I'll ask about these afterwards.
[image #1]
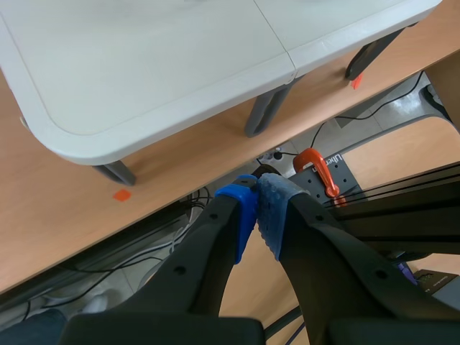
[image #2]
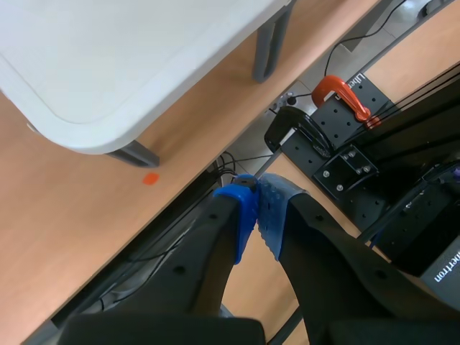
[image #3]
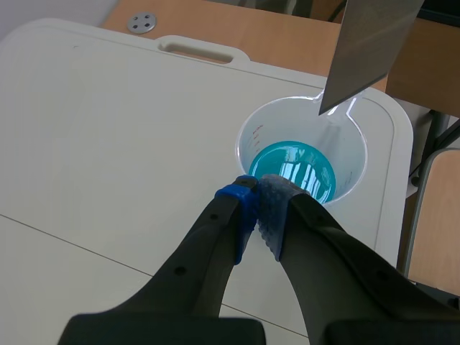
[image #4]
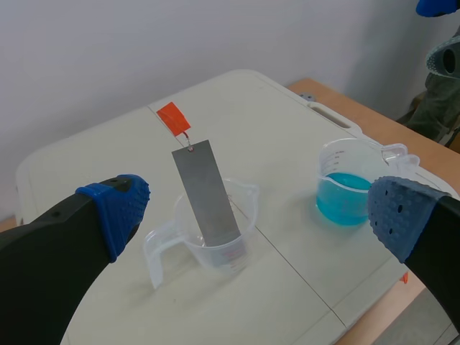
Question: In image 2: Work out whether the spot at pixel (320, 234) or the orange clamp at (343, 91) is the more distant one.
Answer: orange clamp at (343, 91)

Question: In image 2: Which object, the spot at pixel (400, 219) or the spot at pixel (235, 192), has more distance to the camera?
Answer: spot at pixel (400, 219)

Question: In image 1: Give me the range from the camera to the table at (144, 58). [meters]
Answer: 0.296

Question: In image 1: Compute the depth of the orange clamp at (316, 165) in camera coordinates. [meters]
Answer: 0.500

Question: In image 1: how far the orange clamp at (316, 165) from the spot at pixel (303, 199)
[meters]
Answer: 0.417

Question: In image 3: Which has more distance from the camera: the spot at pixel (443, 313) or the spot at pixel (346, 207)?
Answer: spot at pixel (346, 207)

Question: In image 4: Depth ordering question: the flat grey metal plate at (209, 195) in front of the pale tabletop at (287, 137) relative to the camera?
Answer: Yes

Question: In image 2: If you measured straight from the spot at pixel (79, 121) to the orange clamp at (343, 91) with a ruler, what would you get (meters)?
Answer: 0.383

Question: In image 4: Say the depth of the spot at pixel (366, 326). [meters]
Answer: 0.495

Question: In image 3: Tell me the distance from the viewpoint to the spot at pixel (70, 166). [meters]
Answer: 0.313

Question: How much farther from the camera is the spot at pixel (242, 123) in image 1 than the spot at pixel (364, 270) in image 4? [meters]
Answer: 0.196

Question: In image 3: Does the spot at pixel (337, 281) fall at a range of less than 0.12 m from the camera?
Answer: Yes

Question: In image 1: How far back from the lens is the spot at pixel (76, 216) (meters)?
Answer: 0.469

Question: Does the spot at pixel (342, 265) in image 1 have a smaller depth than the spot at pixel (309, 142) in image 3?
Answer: Yes

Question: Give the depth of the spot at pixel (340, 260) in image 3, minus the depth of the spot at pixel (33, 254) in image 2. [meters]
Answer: -0.398

